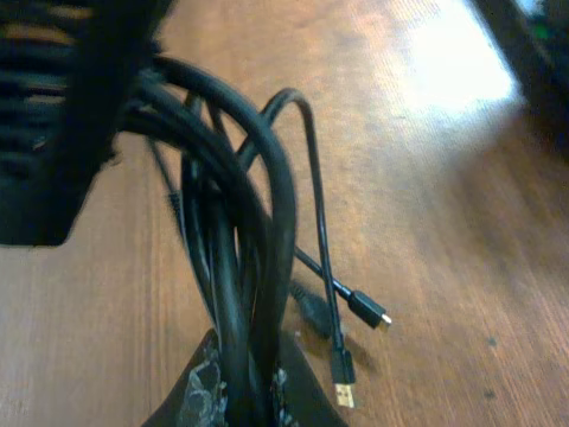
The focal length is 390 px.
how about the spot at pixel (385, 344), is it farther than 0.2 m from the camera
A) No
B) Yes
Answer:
B
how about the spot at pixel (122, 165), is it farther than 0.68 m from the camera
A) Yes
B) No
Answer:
B
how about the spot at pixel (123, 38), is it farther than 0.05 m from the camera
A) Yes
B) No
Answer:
A
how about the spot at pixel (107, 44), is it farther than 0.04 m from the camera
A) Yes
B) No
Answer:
A
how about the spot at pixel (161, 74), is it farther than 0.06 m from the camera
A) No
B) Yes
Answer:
B
